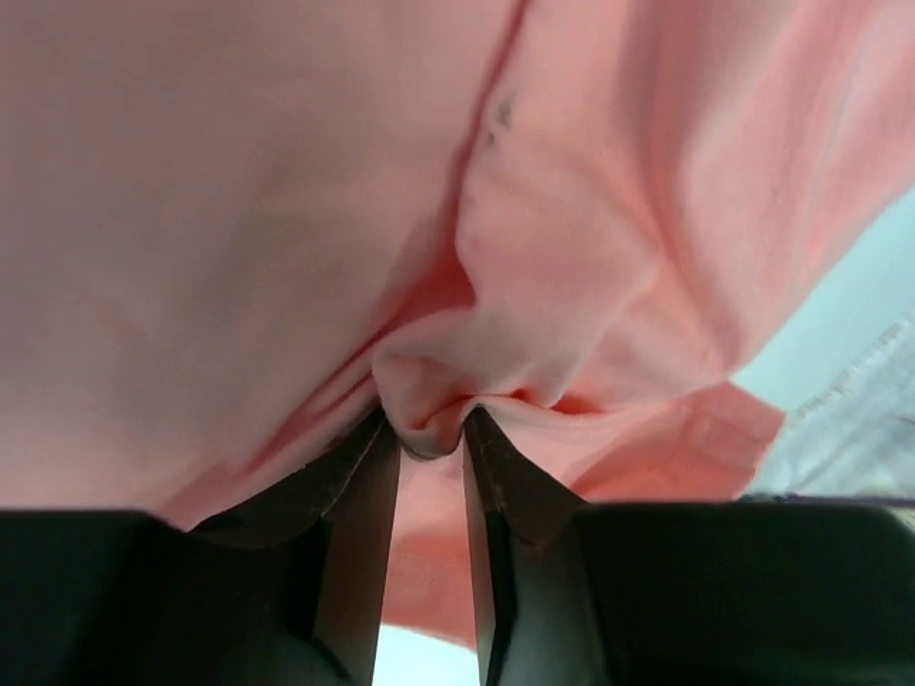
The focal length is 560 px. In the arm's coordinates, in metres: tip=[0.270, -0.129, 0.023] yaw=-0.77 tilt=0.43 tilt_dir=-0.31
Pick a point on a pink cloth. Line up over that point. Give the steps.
Pink cloth: pixel (283, 213)
Spot straight below the gripper: (430, 415)
Gap right in the image ≈ -0.027 m
Gap up in the image ≈ 0.064 m
Image right, in the arm's axes = (cos(yaw), sin(yaw)) = (cos(-0.77), sin(-0.77)) = (0.718, -0.696)
Image up, in the arm's axes = (-sin(yaw), cos(yaw)) = (0.696, 0.718)
Move = gap right × image right + gap up × image up = -0.027 × (0.718, -0.696) + 0.064 × (0.696, 0.718) = (0.025, 0.065) m
Target = tip + move = (0.270, -0.129) + (0.025, 0.065) = (0.295, -0.064) m
Length of the move = √(0.025² + 0.065²) = 0.070 m
Lined up to begin with (within 0.02 m)? 0.070 ≥ 0.02, so no
